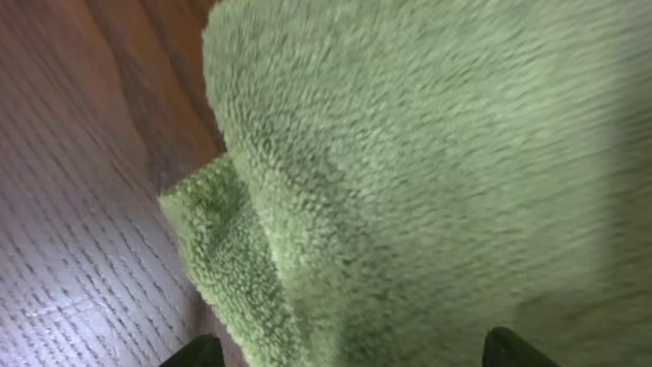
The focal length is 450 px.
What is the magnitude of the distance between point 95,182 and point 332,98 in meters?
0.08

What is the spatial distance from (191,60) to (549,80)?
103mm

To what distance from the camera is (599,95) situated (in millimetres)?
116

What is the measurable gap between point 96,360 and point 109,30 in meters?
0.10

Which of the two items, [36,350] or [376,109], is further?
[36,350]

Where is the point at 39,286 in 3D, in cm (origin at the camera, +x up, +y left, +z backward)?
(-3.2, 8.8, -14.0)

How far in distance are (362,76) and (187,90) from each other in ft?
0.19

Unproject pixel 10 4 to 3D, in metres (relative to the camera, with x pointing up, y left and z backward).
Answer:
(0.055, 0.097, -0.144)

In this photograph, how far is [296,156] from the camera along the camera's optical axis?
11.6cm

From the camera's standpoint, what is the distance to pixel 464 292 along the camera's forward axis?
114 millimetres

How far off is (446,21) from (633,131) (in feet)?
0.19

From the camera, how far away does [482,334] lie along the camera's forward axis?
113 mm

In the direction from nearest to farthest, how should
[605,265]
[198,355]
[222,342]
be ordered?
1. [198,355]
2. [605,265]
3. [222,342]

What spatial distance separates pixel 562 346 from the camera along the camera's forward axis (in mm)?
112

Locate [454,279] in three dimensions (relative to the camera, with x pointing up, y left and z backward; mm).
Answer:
(-25, -33, -115)

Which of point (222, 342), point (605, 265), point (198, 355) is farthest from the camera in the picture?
point (222, 342)

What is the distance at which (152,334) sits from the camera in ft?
0.45

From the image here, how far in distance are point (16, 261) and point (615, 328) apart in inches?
6.79

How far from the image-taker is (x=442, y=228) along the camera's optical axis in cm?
11.6

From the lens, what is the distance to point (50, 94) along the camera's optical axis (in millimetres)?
142

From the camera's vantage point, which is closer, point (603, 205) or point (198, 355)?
point (198, 355)

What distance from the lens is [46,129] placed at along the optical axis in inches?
5.58

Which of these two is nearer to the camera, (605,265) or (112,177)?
(605,265)
